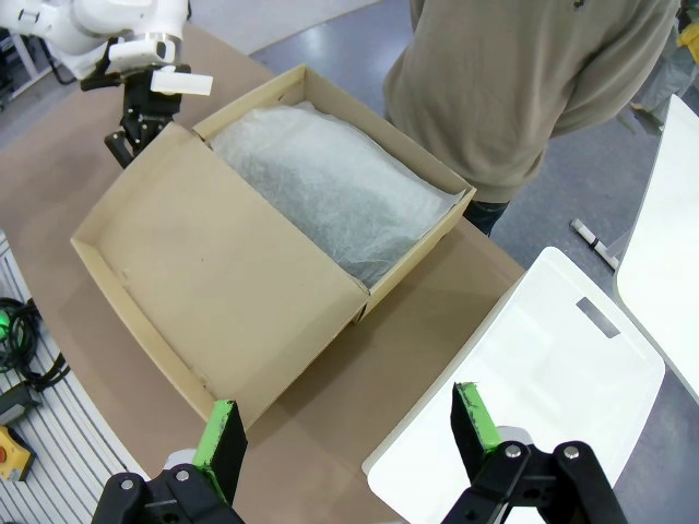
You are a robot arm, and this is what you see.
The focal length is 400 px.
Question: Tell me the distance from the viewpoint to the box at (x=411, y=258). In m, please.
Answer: 0.451 m

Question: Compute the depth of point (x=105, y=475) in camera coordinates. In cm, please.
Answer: 50.7 cm

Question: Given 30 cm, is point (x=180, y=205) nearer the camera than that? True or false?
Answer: false

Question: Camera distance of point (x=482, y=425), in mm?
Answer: 104 mm

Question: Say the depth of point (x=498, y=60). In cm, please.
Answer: 51.0 cm

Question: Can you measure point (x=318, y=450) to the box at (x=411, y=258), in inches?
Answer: 10.3 in

